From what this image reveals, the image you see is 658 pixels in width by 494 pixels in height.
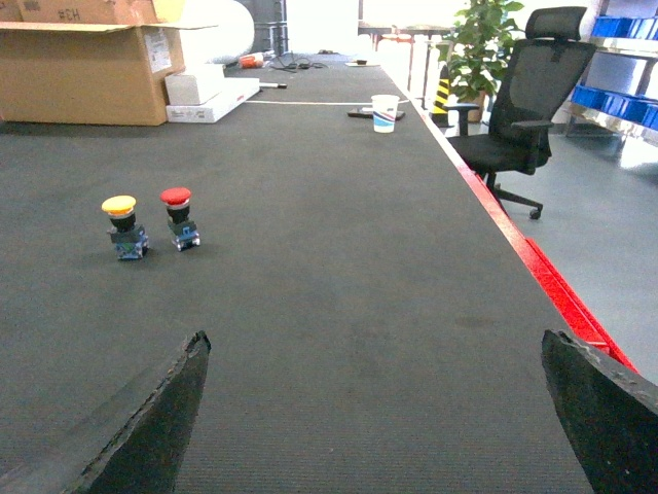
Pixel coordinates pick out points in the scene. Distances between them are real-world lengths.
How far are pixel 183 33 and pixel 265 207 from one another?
903 mm

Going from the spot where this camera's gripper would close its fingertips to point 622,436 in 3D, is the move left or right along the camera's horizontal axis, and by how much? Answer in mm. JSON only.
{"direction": "right", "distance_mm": 43}

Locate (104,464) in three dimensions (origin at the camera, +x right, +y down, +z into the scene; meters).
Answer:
(-0.035, 0.031, 0.061)

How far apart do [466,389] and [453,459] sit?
7.1 cm

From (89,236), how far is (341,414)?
1.562 ft

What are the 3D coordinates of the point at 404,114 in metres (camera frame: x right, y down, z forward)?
(0.212, -0.438, 1.281)

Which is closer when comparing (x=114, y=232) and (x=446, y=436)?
(x=446, y=436)

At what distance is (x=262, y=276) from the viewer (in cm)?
51.9

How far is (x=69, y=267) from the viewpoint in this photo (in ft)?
1.747

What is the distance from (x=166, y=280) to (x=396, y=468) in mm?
349

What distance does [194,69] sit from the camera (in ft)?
4.106

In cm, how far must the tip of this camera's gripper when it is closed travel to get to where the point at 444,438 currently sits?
27.0

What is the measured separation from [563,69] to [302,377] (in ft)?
7.749

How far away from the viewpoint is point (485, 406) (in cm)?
35.5

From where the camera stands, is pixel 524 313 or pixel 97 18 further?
pixel 97 18

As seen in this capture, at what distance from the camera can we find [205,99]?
3.909 ft

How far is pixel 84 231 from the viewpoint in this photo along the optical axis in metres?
0.617

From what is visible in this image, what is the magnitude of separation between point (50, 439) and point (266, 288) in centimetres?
24.6

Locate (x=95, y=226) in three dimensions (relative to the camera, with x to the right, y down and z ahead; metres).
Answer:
(-0.368, -0.044, 0.628)

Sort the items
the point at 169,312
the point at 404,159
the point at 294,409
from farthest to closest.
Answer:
the point at 404,159 > the point at 169,312 > the point at 294,409

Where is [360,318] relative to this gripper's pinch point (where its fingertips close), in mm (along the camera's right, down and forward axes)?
(17, 46, 351)

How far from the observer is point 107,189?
0.763 metres

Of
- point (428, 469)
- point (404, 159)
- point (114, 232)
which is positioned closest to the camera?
point (428, 469)

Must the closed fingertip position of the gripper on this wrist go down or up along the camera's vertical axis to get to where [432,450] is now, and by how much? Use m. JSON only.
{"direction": "down", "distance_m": 0.129}

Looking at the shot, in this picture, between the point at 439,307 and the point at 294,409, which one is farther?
the point at 439,307

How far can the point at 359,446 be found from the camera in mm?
323

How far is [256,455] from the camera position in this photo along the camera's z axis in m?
0.316
